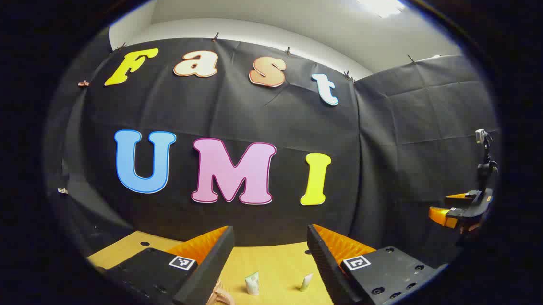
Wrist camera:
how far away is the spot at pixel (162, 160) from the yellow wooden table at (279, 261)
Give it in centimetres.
That's roughly 77.6 cm.
